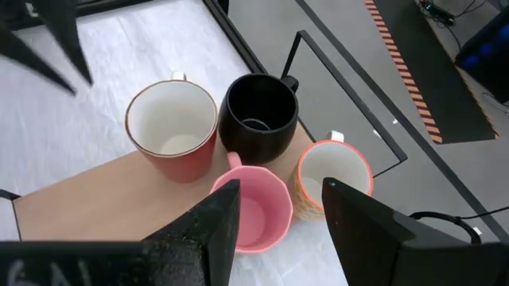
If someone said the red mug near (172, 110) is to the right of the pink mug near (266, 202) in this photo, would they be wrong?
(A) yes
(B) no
A
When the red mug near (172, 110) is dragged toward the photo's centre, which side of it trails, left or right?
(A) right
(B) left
B
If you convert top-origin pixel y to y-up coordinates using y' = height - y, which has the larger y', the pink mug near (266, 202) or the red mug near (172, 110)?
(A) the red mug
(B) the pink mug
A
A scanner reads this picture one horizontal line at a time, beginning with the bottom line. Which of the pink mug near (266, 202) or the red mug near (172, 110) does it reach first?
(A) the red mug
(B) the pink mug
B
